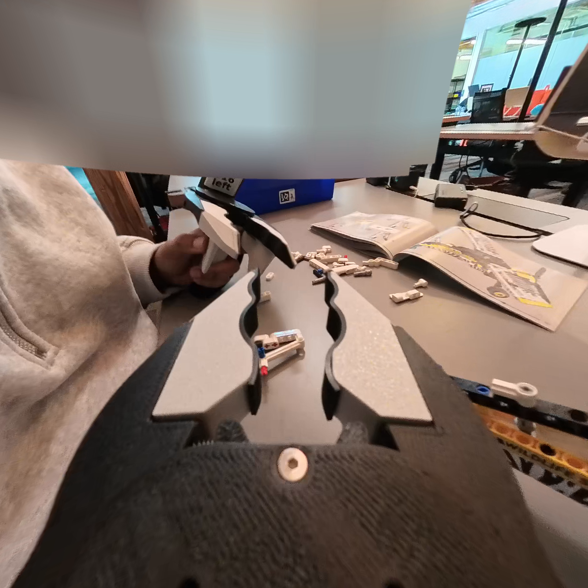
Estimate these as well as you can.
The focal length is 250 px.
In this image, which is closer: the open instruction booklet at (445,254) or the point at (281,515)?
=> The point at (281,515).
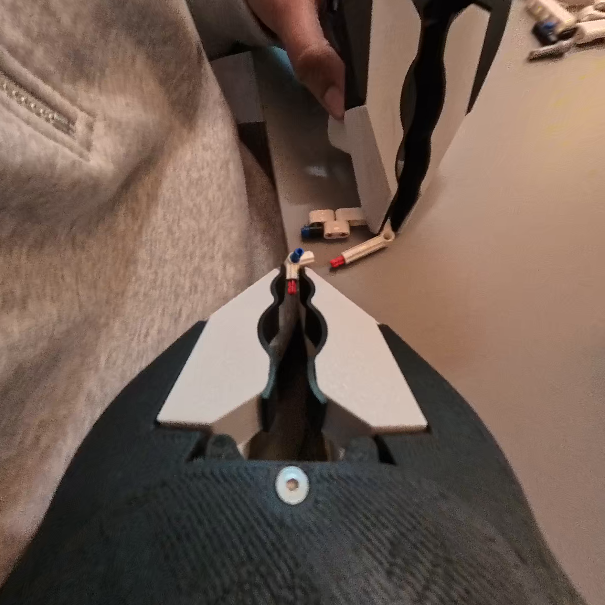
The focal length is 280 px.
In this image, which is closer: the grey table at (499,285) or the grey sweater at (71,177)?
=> The grey sweater.
